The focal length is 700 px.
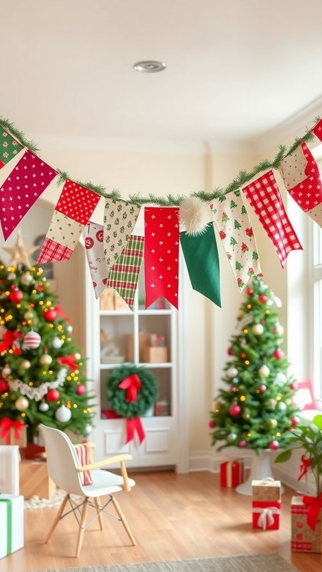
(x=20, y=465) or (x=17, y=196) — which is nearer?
(x=17, y=196)

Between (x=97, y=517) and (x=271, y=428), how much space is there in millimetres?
1417

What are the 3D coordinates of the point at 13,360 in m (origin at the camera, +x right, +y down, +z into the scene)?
(-1.09, 0.55, 5.17)

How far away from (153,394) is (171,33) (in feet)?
10.6

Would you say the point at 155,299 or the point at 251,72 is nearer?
the point at 155,299

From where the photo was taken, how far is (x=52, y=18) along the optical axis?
11.0 feet

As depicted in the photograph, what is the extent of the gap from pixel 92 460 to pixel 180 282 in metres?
2.06

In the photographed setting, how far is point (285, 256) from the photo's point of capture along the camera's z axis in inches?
122

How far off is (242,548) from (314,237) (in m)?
2.52

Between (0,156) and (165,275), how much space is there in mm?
869

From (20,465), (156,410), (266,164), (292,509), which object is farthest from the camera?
(156,410)

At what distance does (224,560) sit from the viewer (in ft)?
12.9

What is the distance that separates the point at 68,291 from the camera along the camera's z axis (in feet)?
23.0

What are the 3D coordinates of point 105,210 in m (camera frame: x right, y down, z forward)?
(-0.25, -0.34, 3.17)

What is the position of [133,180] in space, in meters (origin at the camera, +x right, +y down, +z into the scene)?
(-0.24, -0.90, 5.96)

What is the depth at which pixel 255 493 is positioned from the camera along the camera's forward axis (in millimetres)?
4449

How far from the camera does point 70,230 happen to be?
3190 mm

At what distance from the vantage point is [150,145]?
19.6 feet

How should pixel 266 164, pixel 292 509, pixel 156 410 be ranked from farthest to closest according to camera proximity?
pixel 156 410 → pixel 292 509 → pixel 266 164

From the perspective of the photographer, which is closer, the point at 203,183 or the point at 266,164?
the point at 266,164

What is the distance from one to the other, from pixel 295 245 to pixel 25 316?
8.85ft

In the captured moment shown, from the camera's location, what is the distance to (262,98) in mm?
4731

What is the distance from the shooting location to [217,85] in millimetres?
4430
